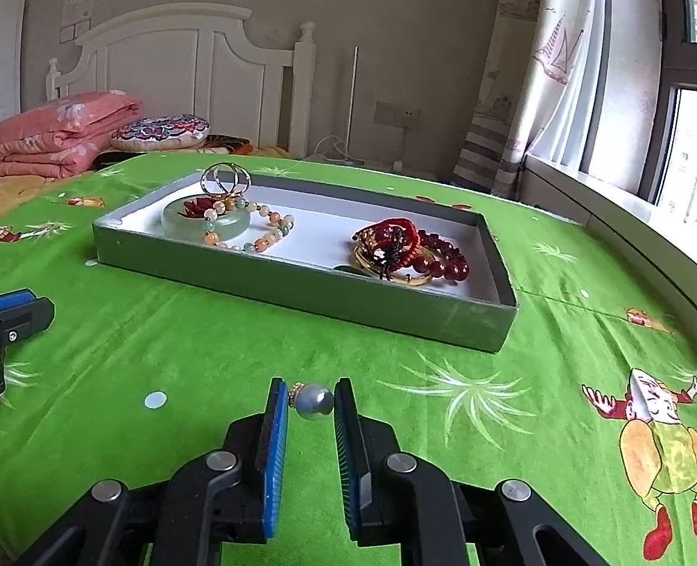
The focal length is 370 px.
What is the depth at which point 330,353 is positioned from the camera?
194mm

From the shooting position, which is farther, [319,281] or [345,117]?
[345,117]

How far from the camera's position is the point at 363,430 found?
0.09 m

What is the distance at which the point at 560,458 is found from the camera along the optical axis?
0.14m

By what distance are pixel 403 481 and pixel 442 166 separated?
1.50 m

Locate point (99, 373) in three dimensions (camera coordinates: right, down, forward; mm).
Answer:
(-124, 45, 152)

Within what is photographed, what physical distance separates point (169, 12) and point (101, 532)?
6.118 ft

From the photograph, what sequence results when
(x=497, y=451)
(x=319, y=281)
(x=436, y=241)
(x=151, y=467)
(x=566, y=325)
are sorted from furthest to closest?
(x=436, y=241) > (x=566, y=325) > (x=319, y=281) > (x=497, y=451) > (x=151, y=467)

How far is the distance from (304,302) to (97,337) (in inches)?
4.90

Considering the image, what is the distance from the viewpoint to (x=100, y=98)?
1.17m

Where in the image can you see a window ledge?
(668,246)

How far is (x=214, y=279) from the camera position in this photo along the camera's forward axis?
0.735 feet

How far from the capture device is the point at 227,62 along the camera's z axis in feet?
4.29

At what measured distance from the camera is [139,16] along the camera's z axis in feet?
3.93

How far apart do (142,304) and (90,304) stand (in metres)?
0.04

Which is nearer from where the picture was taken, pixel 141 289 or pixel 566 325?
pixel 141 289

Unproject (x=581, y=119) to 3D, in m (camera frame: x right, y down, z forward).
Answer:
(0.660, -0.455, 0.815)

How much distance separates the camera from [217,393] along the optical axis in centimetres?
15.7

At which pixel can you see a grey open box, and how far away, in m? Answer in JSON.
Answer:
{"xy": [307, 295], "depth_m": 0.215}
